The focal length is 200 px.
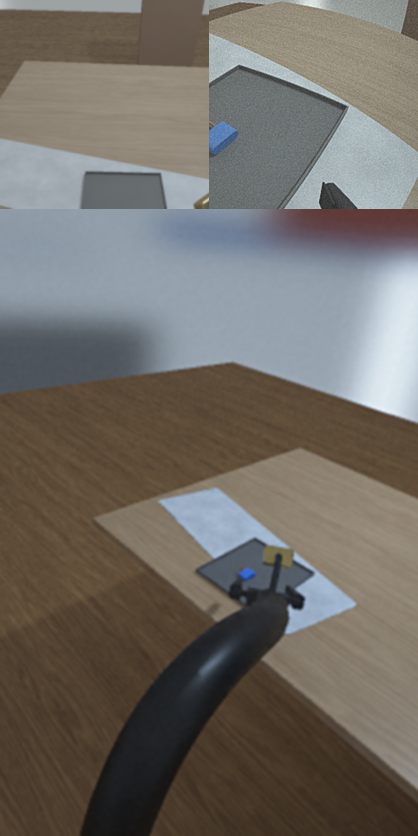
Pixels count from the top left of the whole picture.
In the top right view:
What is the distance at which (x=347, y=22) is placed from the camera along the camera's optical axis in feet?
2.389

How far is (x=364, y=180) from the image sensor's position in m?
0.207

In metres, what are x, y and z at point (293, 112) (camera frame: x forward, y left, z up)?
(0.267, 0.027, -0.011)

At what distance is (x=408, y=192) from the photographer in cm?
20.4

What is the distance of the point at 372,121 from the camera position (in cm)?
28.7

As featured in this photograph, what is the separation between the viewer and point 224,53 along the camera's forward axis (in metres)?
0.395

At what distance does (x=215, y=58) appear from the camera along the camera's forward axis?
1.229ft

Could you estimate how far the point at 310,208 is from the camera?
0.172m

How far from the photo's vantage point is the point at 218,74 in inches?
12.74

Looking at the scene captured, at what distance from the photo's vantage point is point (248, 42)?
0.457 metres

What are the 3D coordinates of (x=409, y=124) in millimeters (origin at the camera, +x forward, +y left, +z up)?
(305, -158, -26)

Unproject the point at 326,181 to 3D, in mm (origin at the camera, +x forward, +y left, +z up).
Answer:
(198, -17, -78)
